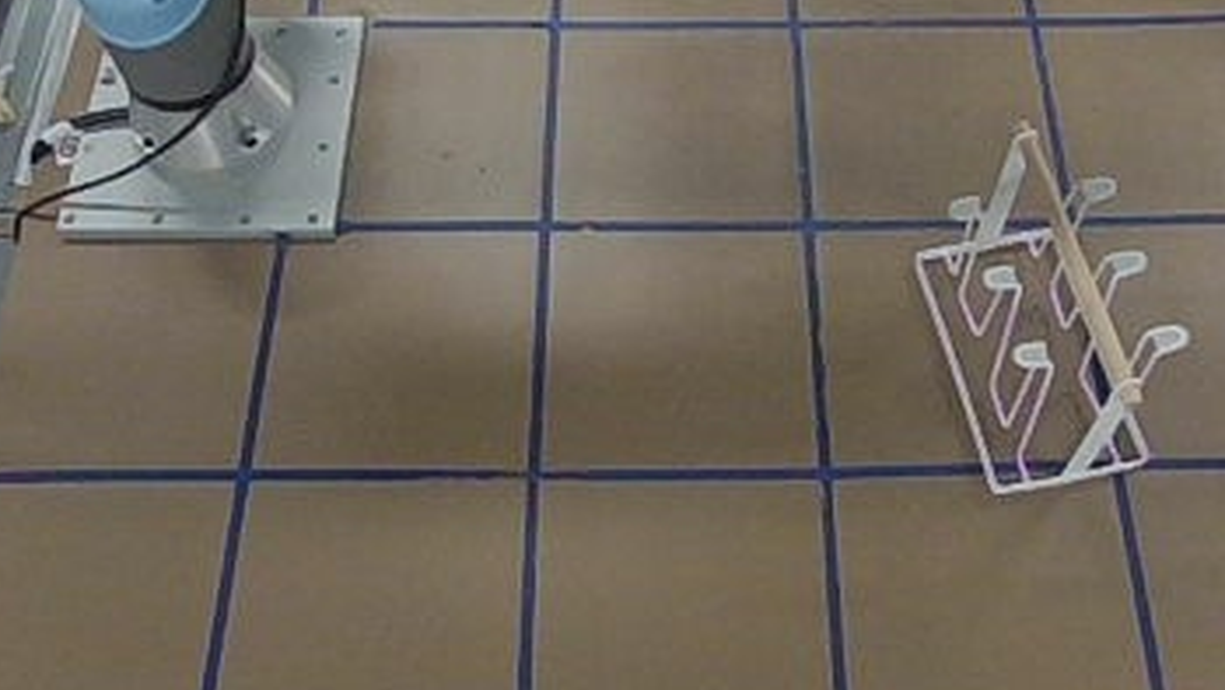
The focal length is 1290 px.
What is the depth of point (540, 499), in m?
1.053
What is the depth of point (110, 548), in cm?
103.4
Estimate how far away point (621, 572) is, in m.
1.023
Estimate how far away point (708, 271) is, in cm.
115.8
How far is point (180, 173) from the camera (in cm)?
118.6
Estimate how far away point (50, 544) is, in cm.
103.3
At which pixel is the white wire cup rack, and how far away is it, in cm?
(1034, 366), 94.7 cm
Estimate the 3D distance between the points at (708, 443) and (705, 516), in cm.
6.4
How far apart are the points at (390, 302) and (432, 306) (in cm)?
3.7
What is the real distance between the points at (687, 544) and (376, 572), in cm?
24.8
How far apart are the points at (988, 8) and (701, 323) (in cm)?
46.5
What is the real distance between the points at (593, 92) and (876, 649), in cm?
58.6
